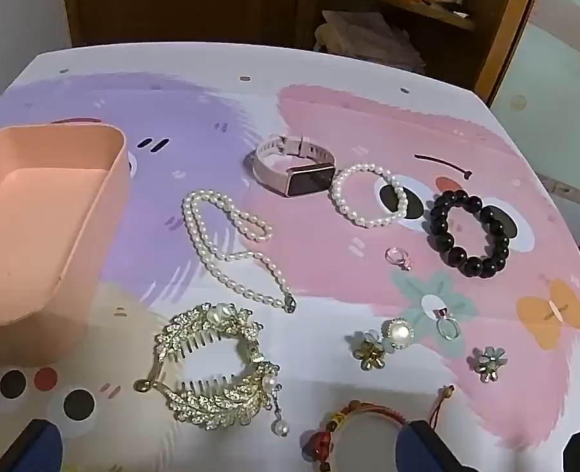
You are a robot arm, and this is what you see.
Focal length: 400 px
Q1. Which one is more distant from the lens: pixel (175, 150) or pixel (494, 321)? Answer in a sentence.
A1. Depth comparison of pixel (175, 150) and pixel (494, 321): the farther is pixel (175, 150).

Q2. quick q: pixel (556, 288) under 6.8 inches from the cam?
A2. No

Q3. Does pixel (353, 433) appear closer to the camera than pixel (530, 301) in this picture?
A3. Yes

Q4. Measure how far pixel (494, 321) and pixel (530, 301) are from each other. Answer in a sentence.
A4. distance from pixel (494, 321) to pixel (530, 301) is roughly 2.2 inches

Q5. In this picture, how far from the camera is pixel (72, 227)? Answer in a sentence.
A5. Measured from the camera, pixel (72, 227) is 10.0 inches away.

Q6. Tell me the distance between the camera and pixel (492, 286). Answer in a sentence.
A6. The camera sees pixel (492, 286) at a depth of 11.6 inches.

Q7. How far do you reckon pixel (492, 286) is from pixel (353, 433)? Answer in a sentence.
A7. In the real scene, pixel (492, 286) and pixel (353, 433) are separated by 6.9 inches, point to point.

